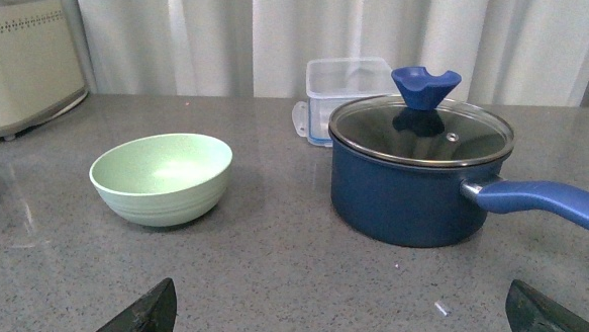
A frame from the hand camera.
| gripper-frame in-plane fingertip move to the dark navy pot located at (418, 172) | Right 0.086 metres / down 0.073 metres. |
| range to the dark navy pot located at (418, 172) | 0.321 metres. |
